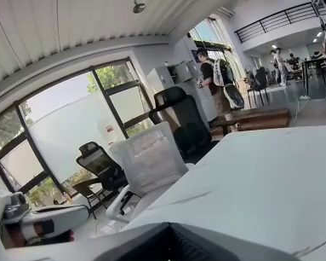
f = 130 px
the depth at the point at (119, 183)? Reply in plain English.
Maybe 5.1 ft.
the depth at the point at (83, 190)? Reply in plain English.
Maybe 5.2 ft.
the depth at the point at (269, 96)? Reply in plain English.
Maybe 9.1 ft.
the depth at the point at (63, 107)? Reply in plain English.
Maybe 7.4 ft.
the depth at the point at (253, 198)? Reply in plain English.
Maybe 0.6 ft.
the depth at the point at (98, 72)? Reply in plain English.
Maybe 8.9 ft.
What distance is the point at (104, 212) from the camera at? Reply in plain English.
About 5.9 ft.
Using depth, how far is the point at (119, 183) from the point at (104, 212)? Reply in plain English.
I'd say 2.7 ft.
